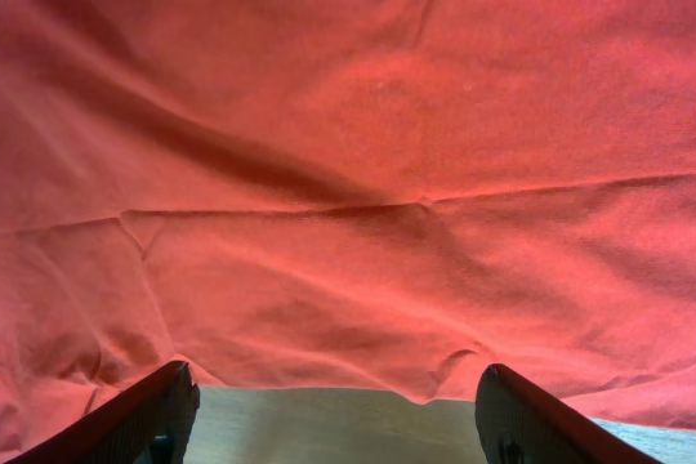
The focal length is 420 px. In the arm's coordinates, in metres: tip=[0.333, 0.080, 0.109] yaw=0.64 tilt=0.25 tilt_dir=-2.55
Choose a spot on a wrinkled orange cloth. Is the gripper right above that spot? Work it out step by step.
Wrinkled orange cloth: pixel (357, 193)
Going straight down, the gripper lands at: (398, 208)
Gap right in the image ~ -0.019 m
Gap up in the image ~ 0.007 m
Image right, in the arm's axes = (cos(yaw), sin(yaw)) = (cos(0.64), sin(0.64)) = (0.802, 0.597)
Image up, in the arm's axes = (-sin(yaw), cos(yaw)) = (-0.597, 0.802)
Move = gap right * image right + gap up * image up = -0.019 * (0.802, 0.597) + 0.007 * (-0.597, 0.802) = (-0.019, -0.006) m
Goal = tip + move = (0.333, 0.080) + (-0.019, -0.006) = (0.314, 0.074) m
Distance to move = sqrt((-0.019)**2 + (-0.006)**2) = 0.01992 m
Lined up (within 0.02 m)? 0.01992 < 0.02, so yes
